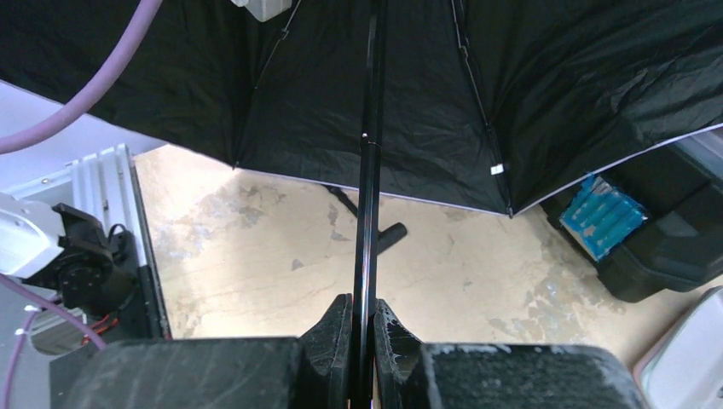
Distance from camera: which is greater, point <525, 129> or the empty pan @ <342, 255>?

not in this picture

